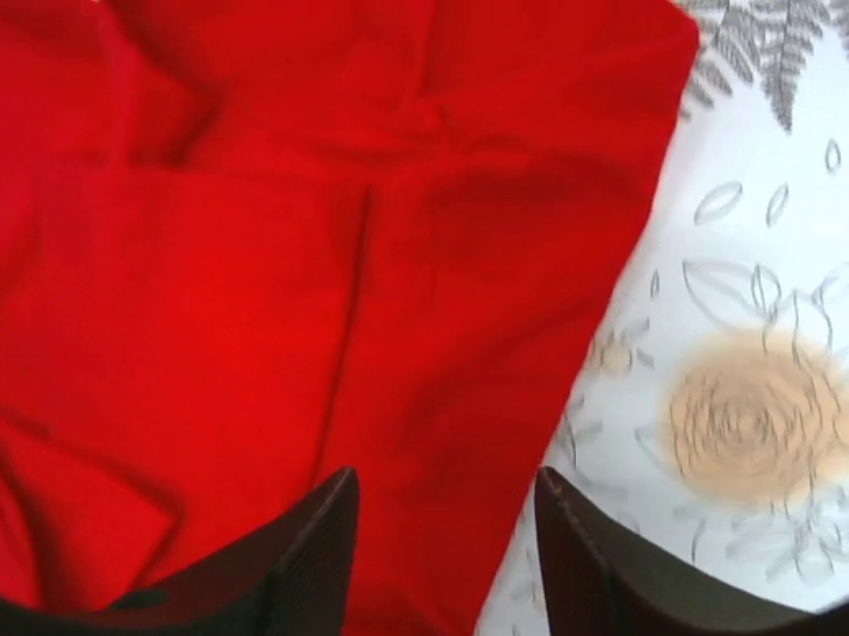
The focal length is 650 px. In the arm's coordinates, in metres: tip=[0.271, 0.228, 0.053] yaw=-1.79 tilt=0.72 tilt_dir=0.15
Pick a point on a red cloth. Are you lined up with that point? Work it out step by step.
Red cloth: pixel (256, 246)
Where the gripper would land if lowered vertically: (486, 441)
Gap right in the image ~ -0.068 m
Gap up in the image ~ 0.056 m
Image right, in the arm's axes = (cos(yaw), sin(yaw)) = (cos(-1.79), sin(-1.79)) = (-0.217, -0.976)
Image up, in the arm's axes = (-sin(yaw), cos(yaw)) = (0.976, -0.217)
Move = gap right * image right + gap up * image up = -0.068 * (-0.217, -0.976) + 0.056 * (0.976, -0.217) = (0.069, 0.054) m
New position = tip + move = (0.271, 0.228) + (0.069, 0.054) = (0.340, 0.282) m
Length of the move = sqrt(0.069**2 + 0.054**2) = 0.088 m
Lined up (within 0.02 m)? 0.088 >= 0.02, so no
